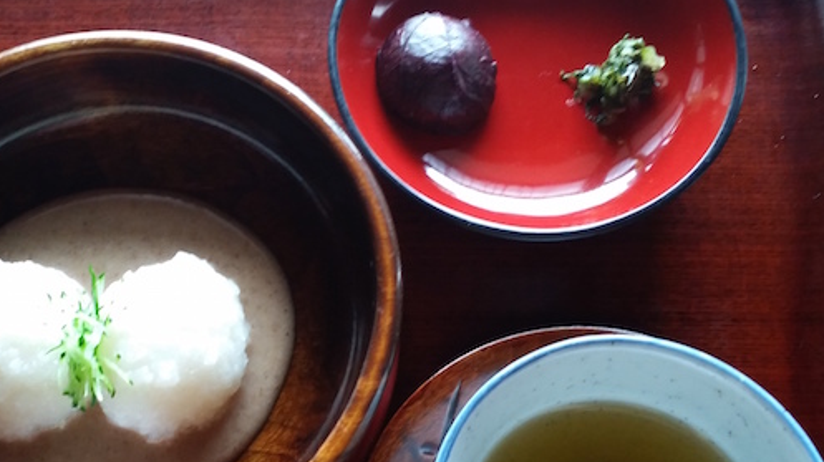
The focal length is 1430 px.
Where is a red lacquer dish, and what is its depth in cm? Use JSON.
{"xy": [536, 35], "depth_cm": 39.7}
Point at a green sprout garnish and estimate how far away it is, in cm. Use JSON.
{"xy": [88, 351], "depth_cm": 34.5}
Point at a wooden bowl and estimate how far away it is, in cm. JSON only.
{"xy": [82, 151], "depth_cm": 37.0}
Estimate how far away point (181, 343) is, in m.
0.341
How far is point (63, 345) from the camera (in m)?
0.346
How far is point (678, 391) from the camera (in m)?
0.322
